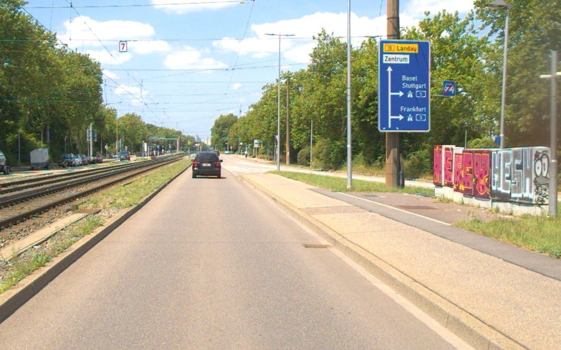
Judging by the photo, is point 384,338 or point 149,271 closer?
point 384,338

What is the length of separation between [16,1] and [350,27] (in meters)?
50.6

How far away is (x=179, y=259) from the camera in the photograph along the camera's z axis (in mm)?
10723

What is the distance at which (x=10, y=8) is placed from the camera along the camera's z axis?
223 feet

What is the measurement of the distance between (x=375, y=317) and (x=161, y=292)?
93.2 inches

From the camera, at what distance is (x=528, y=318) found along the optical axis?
644cm

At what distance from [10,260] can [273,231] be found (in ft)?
21.1

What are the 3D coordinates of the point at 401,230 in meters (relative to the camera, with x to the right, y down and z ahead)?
(2.08, 0.92, 13.25)

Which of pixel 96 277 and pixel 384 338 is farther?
pixel 96 277

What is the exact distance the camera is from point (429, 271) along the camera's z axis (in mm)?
8925

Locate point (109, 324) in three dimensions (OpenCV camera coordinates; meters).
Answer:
(-1.52, 1.27, 6.68)

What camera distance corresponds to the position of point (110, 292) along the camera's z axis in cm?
809

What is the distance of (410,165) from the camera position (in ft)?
202

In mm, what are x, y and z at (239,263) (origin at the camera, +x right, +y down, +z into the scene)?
(-585, 1189, 10660)

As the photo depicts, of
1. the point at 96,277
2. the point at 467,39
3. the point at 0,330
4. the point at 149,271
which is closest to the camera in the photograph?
the point at 0,330

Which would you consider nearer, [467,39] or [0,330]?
[0,330]

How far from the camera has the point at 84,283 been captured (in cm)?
865

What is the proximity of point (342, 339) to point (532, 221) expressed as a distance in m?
7.90

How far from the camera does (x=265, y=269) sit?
10.2 metres

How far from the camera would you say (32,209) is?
66.9 feet

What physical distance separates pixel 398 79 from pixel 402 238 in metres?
18.2

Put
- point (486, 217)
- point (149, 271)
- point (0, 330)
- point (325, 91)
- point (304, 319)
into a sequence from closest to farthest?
point (0, 330) < point (304, 319) < point (149, 271) < point (486, 217) < point (325, 91)

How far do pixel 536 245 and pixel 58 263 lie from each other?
21.0 ft
